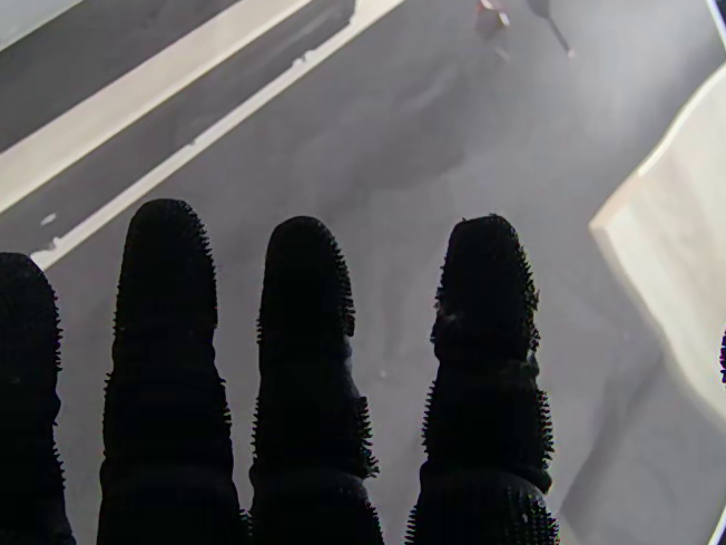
Which object has the greater depth, the point at x=293, y=83 or the point at x=702, y=246?
the point at x=702, y=246
Camera distance of the point at x=572, y=455? Roughly is fine.
92 cm
Please give distance of the point at x=236, y=373 from the point at x=270, y=15. Roughly is fine.
38 cm
Taking depth into account, what's the distance between the point at x=187, y=16 and the point at x=572, y=455? Roughly is fine.
78 cm
Distance from the point at x=413, y=112 to the point at x=293, y=83? Roughly is fine.
17 cm
How far away from the viewer does the point at x=236, y=373 sit? Roughly is fine.
61 cm
The point at x=187, y=16 or the point at x=413, y=112: which one is nearer the camera?
the point at x=187, y=16
Judge whether the point at x=270, y=15 lies more than 90 cm away from the camera.
no
